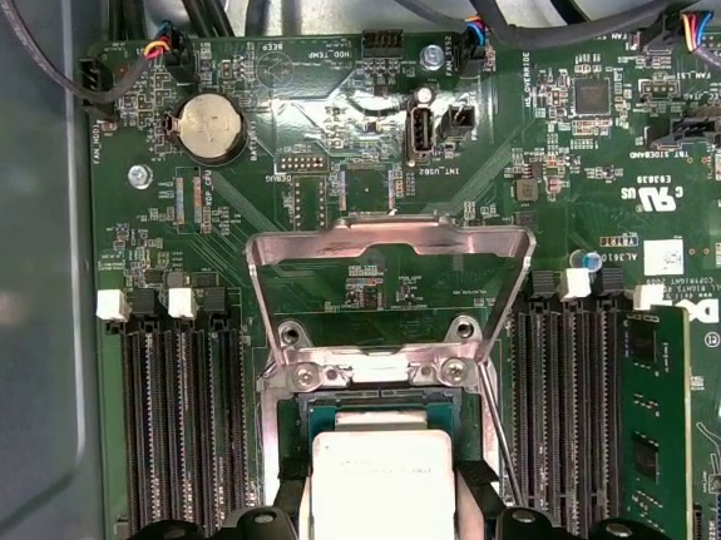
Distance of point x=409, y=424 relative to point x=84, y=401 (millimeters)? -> 101mm
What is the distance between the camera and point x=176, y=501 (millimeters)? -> 155mm
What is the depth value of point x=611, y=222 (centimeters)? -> 16.2cm
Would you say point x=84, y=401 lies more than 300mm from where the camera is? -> No
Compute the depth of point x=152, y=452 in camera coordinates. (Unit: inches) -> 6.1in
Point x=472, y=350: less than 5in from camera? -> No
